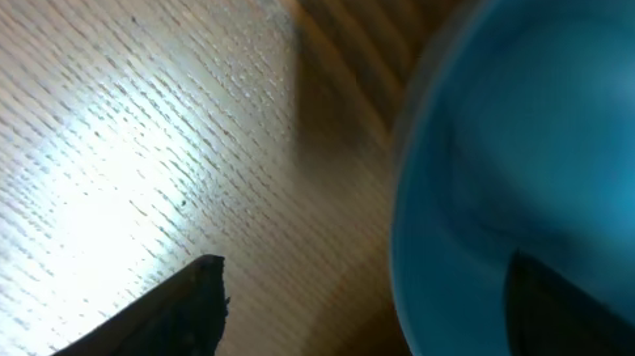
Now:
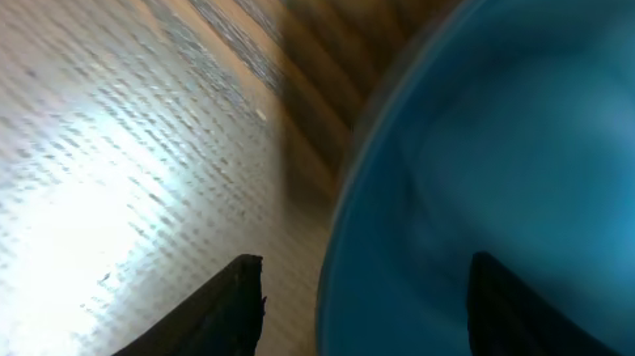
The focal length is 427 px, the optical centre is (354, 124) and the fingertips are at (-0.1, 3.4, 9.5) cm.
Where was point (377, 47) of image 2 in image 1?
[427, 10]
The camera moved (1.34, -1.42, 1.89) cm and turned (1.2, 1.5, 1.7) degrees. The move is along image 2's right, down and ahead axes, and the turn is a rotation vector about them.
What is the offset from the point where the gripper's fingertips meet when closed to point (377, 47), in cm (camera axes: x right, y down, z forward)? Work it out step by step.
Same point in image 1: (427, 10)
Lens distortion: small
Without the rotation = (427, 10) rotated by (-1.2, -1.5, -1.7) degrees = (412, 18)
Parallax in x = 412 - 377 = 35 px
Pixels from centre = 412 - 354 = 58 px
Depth = (focal length * move right - pixels from centre * move ahead) / parallax = (427 * 1.34 - 58 * 1.89) / 35 = (572.18 - 109.62) / 35 = 462.56 / 35 = 13.2 cm
Right of the camera = (x - centre x) * depth / focal length = (377 - 354) * 13.2 / 427 = 0.7 cm
Down from the camera = (y - centre y) * depth / focal length = (47 - 124) * 13.2 / 427 = -2.4 cm
From the fingertips = (right, down, depth) - fingertips = (0.7, -2.4, 13.2) - (-0.1, 3.4, 9.5) = (0.8, -5.8, 3.7) cm
Between the fingers? no
